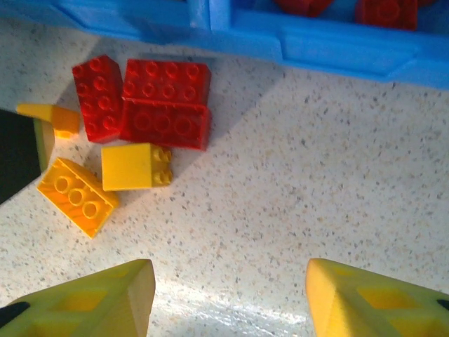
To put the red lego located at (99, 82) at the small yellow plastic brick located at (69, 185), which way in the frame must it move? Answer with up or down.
Down.

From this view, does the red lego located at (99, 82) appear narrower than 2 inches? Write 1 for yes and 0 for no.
1

